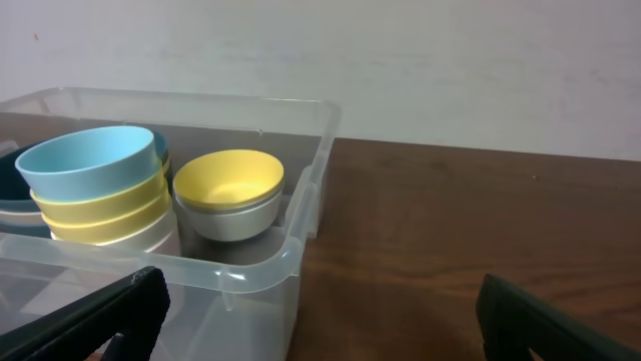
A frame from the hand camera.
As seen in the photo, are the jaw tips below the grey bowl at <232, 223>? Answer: Yes.
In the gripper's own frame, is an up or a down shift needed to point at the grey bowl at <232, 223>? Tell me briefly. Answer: It's down.
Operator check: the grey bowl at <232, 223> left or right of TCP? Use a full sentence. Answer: To bring the tool in line with the grey bowl at <232, 223>, nudge it left.
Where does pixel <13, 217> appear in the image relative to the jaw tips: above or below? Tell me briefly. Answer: Pixel <13, 217> appears above the jaw tips in the image.
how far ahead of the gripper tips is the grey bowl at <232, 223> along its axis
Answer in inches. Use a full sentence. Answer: Along where the gripper points, the separation between its tips and the grey bowl at <232, 223> is 7.9 inches.
